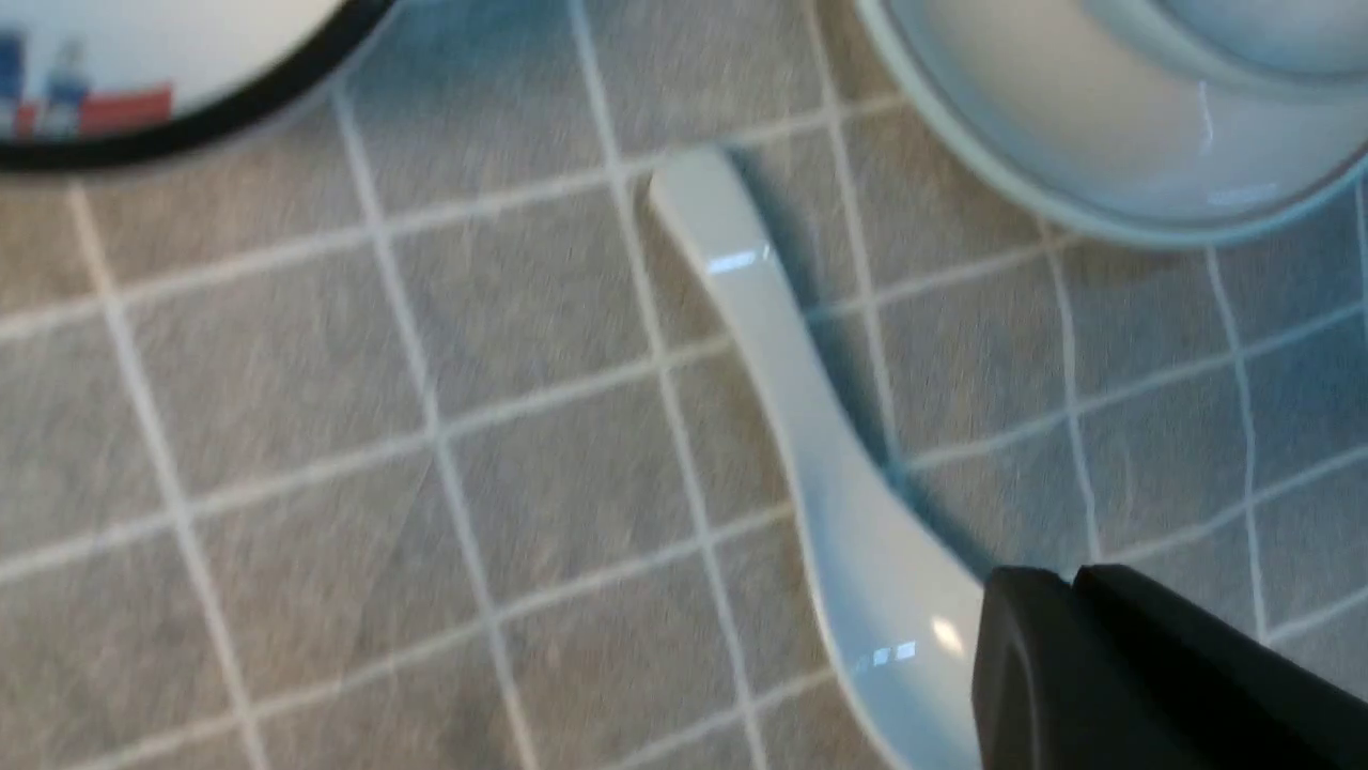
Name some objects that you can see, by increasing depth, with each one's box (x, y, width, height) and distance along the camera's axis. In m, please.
white bowl with black rim: [0, 0, 395, 173]; 0.139 m
white bowl: [1086, 0, 282, 102]; 0.179 m
white plate: [858, 0, 510, 247]; 0.209 m
white spoon: [650, 149, 332, 621]; 0.215 m

